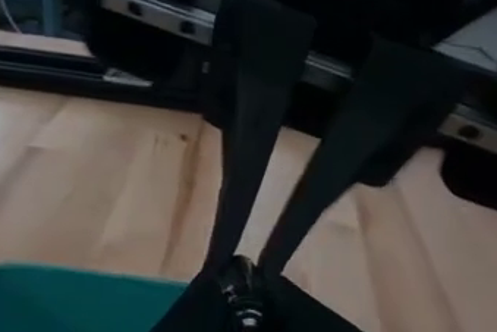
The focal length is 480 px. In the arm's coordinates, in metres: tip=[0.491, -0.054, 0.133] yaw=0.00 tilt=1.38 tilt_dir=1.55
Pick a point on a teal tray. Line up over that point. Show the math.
Teal tray: pixel (34, 326)
Going straight down, the gripper lands: below the image
Error right in the image ~ -0.073 m
Error up in the image ~ 0.075 m
Image right, in the arm's axes = (cos(yaw), sin(yaw)) = (cos(0.00), sin(0.00)) = (1.000, 0.000)
Image up, in the arm's axes = (-sin(yaw), cos(yaw)) = (0.000, 1.000)
Move = error right * image right + error up * image up = -0.073 * (1.000, 0.000) + 0.075 * (0.000, 1.000) = (-0.073, 0.075) m
Target = tip + move = (0.491, -0.054) + (-0.073, 0.075) = (0.418, 0.021) m
Distance to move = sqrt((-0.073)**2 + 0.075**2) = 0.105 m
Lined up already (within 0.02 m)? 0.105 >= 0.02, so no
